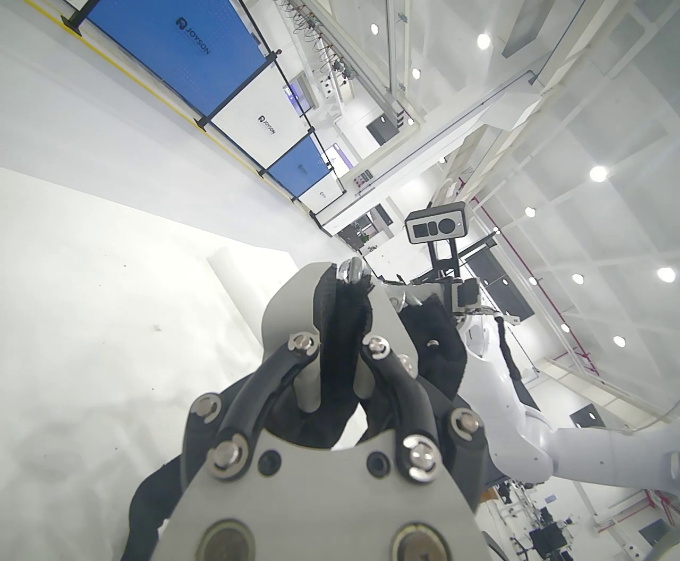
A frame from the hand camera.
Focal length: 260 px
Q: Tell me the distance from the viewpoint to pixel <505, 532>. No need to be exact.
A: Relative to the camera, pixel <505, 532> sits at a depth of 3468 millimeters.
Q: Is the separation between the white table at pixel <105, 329> and the camera under 400 millimeters? True or false?
A: true
Q: From the camera's point of view, which is nearer: pixel <221, 283> or pixel <367, 197>?
A: Out of pixel <221, 283> and pixel <367, 197>, closest to the camera is pixel <221, 283>.
Q: Along the viewing direction, how far away is pixel <80, 104>? No need to be exact.
A: Along the camera's viewing axis, pixel <80, 104> is 1265 millimeters out.
